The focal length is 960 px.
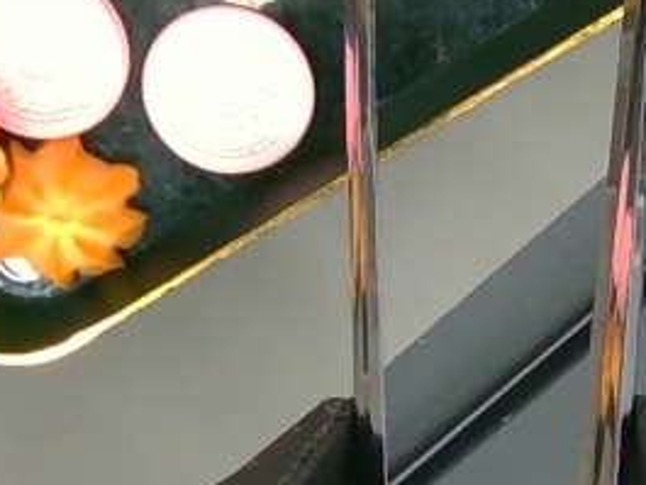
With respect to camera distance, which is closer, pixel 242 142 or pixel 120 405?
pixel 242 142

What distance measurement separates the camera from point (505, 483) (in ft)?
1.005

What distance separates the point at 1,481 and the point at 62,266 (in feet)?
0.269

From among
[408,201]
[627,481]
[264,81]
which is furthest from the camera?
[408,201]

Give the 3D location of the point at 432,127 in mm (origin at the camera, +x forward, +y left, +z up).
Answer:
(253, -29, 30)

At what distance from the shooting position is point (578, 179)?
0.280 meters

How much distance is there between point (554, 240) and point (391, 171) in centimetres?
5.6

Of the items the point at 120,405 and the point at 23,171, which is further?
the point at 120,405

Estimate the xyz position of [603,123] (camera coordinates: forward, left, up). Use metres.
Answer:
(0.274, -0.083, 0.035)

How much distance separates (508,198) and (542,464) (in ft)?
0.296

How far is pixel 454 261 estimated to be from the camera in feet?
0.946

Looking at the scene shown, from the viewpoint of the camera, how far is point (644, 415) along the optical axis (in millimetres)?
130

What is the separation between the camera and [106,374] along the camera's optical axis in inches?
11.85

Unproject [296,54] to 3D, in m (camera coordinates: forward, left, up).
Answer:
(0.260, 0.006, 0.049)

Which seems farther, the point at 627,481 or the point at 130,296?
the point at 130,296

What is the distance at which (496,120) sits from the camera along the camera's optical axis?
0.904ft

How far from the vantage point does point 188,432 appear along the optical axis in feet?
1.005

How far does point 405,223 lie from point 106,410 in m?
0.109

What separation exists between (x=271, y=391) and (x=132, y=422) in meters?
0.044

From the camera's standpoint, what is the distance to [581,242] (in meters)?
0.291

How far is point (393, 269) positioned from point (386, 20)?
73 mm

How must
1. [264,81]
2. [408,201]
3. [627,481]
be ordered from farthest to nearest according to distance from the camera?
[408,201] → [264,81] → [627,481]

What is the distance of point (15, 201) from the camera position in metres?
0.269
